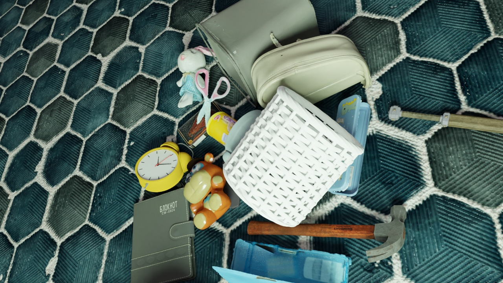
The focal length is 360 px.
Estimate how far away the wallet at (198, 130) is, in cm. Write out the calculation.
Endpoints: (184, 141), (221, 109)
Physical size ≈ 12.6 cm
Size in the image = √((221 - 184)² + (141 - 109)²) = 49 px
Depth = focal length · physical size / size in the image = 360 · 12.6 / 49 = 92.6 cm
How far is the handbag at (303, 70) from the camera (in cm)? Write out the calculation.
Endpoints: (250, 75), (367, 65)
Physical size ≈ 24.9 cm
Size in the image = √((367 - 250)² + (75 - 65)²) = 117 px
Depth = focal length · physical size / size in the image = 360 · 24.9 / 117 = 76.6 cm
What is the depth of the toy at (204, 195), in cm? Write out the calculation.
Endpoints: (210, 153), (199, 229)
Physical size ≈ 17.0 cm
Size in the image = √((210 - 199)² + (229 - 153)²) = 77 px
Depth = focal length · physical size / size in the image = 360 · 17.0 / 77 = 79.5 cm
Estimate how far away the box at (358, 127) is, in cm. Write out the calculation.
Endpoints: (356, 94), (340, 195)
Physical size ≈ 20.6 cm
Size in the image = √((356 - 340)² + (195 - 94)²) = 102 px
Depth = focal length · physical size / size in the image = 360 · 20.6 / 102 = 72.7 cm
